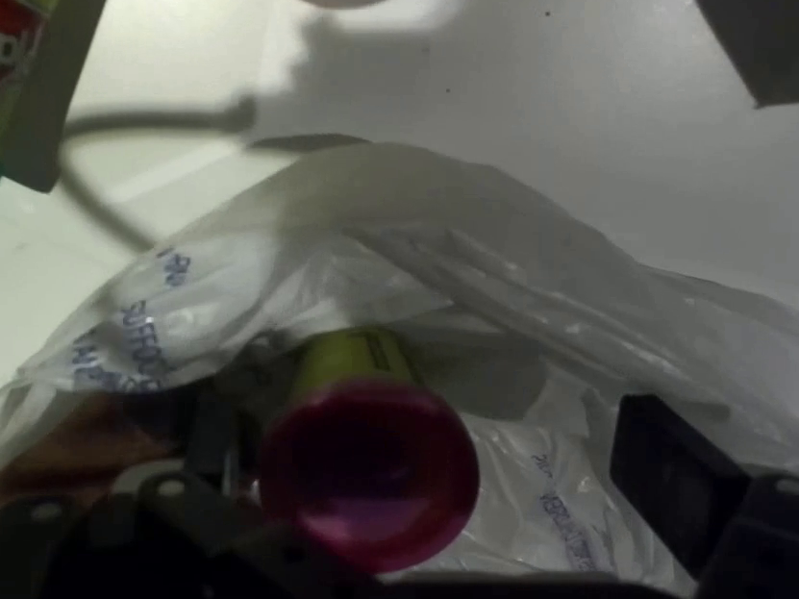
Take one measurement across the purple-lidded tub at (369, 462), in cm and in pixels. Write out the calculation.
True size ≈ 5.1 cm
Opposite edges: (291, 400), (472, 511)
Apparent size = √((472 - 291)² + (511 - 400)²) = 212 px
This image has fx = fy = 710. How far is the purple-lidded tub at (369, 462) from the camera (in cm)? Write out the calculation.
Depth = focal length × true size / apparent size = 710 × 5.1 / 212 = 17.1 cm
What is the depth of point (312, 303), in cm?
16.2
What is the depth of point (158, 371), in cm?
15.2
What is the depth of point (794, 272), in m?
0.198
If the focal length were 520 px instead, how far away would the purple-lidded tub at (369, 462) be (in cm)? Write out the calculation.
Depth = focal length × true size / apparent size = 520 × 5.1 / 212 = 12.5 cm
